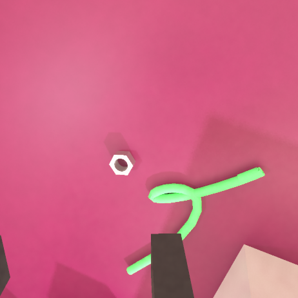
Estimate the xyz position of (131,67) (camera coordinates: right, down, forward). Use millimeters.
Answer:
(-12, -55, 196)

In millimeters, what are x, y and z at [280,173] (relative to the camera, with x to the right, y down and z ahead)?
(90, 17, 201)

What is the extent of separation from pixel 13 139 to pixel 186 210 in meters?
0.152

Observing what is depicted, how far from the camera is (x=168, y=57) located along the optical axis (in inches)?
7.44

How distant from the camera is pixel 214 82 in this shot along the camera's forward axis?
0.189 meters

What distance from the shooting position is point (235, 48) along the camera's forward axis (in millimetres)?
179

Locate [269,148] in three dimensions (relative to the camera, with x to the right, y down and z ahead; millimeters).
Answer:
(81, 0, 197)

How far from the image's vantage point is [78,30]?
195 mm

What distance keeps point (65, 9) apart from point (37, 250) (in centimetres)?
21.8

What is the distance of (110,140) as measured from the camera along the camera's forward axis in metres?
0.220

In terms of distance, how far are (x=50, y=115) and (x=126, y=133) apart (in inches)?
2.42

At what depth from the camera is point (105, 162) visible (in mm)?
227

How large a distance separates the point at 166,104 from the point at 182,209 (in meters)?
0.085

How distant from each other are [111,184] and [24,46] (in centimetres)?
12.1

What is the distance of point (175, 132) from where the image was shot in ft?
0.677

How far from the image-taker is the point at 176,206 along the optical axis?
0.228m

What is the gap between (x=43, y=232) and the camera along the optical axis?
0.269 m

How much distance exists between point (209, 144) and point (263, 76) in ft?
0.181
